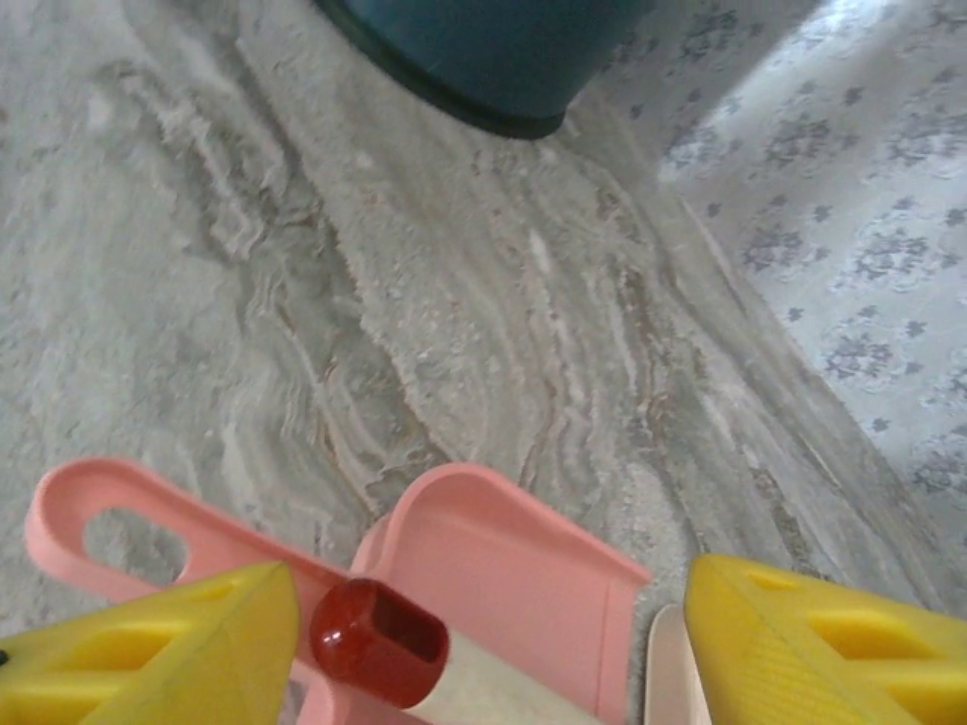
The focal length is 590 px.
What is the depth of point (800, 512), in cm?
37.5
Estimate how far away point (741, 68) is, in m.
0.481
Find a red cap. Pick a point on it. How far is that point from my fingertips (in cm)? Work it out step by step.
Where the fingertips would meet: at (492, 586), depth ~ 9.3 cm
Red cap: at (378, 642), depth ~ 13.7 cm
Forward = object depth - fingertip depth = 13.7 - 9.3 = 4.4 cm
Right of the fingertips ~ -2.6 cm
Down from the fingertips ~ 3.0 cm
Distance = sqrt(forward**2 + right**2 + down**2) = sqrt(4.4**2 + (-2.6)**2 + 3.0**2) = 5.9 cm
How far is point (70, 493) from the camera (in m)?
0.119
